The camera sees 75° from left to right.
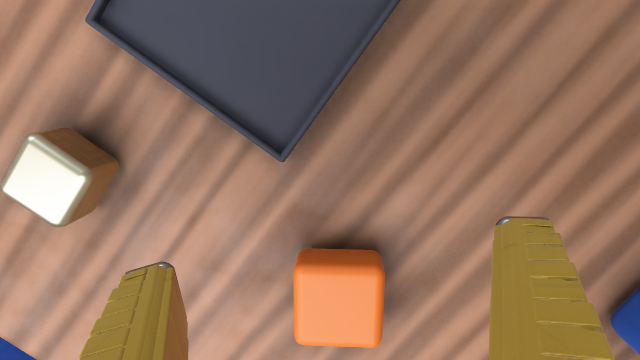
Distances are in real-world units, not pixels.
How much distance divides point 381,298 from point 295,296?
0.153 ft

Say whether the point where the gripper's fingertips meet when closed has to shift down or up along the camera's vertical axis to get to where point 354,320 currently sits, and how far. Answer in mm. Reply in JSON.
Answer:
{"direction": "down", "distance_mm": 40}

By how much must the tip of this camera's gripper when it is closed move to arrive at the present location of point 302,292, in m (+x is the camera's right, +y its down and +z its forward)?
(-0.015, 0.024, 0.061)

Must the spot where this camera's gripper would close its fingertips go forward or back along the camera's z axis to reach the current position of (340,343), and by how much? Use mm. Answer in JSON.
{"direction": "forward", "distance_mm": 67}

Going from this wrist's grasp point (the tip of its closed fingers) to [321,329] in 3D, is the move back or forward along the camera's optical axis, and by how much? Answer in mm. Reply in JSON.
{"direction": "forward", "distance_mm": 66}

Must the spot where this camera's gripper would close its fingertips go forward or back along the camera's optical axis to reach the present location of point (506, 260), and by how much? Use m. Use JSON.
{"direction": "back", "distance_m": 0.043}

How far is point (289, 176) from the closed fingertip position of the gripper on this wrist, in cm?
9.0

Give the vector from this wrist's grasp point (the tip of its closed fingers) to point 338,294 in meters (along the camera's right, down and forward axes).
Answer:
(0.004, 0.025, 0.060)

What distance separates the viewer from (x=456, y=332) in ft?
0.854

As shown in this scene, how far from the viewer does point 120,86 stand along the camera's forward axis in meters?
0.236

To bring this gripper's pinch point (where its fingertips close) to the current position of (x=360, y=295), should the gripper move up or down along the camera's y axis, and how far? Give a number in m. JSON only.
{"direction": "down", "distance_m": 0.026}

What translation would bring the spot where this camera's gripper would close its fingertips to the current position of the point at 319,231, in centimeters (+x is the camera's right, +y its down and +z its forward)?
(-0.6, -0.6, 8.4)

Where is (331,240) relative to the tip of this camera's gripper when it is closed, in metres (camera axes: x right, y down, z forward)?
(0.001, 0.000, 0.085)

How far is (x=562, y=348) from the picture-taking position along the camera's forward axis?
0.081 metres

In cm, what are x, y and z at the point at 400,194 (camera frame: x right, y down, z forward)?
(4.6, 0.8, 24.2)

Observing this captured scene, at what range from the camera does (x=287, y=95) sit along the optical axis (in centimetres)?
22.9

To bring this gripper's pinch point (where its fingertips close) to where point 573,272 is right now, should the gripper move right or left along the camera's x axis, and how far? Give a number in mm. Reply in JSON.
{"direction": "right", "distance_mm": 59}

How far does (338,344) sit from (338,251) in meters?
0.051

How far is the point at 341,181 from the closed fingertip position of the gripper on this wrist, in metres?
0.085

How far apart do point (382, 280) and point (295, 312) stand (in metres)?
0.051
